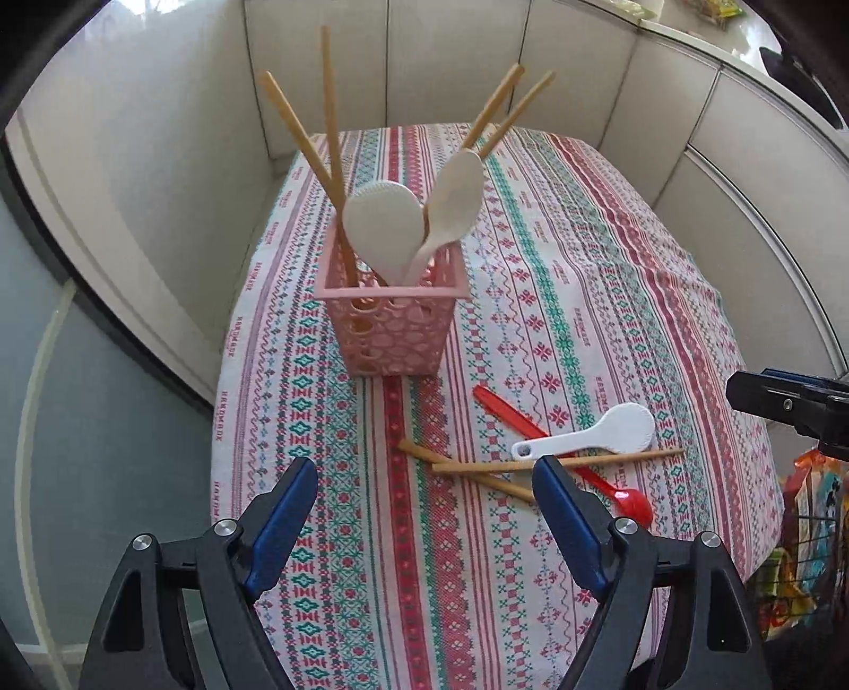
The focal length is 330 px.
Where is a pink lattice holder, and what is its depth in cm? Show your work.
Pixel: (390, 331)
Endpoints: (314, 289), (452, 320)
Size in the image = √((452 - 314)² + (320 - 289)²) = 141 px
Actual size ≈ 7.7 cm
Depth = focal length · actual size / size in the image = 330 · 7.7 / 141 = 18.0 cm
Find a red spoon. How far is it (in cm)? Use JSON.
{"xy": [632, 501], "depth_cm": 20.9}
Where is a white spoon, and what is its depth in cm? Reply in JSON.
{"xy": [455, 199], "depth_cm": 15.7}
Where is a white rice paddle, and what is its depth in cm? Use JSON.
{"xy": [381, 216], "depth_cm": 17.3}
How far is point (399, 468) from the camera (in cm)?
21.8
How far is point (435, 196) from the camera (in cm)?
16.5
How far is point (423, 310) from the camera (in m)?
0.172
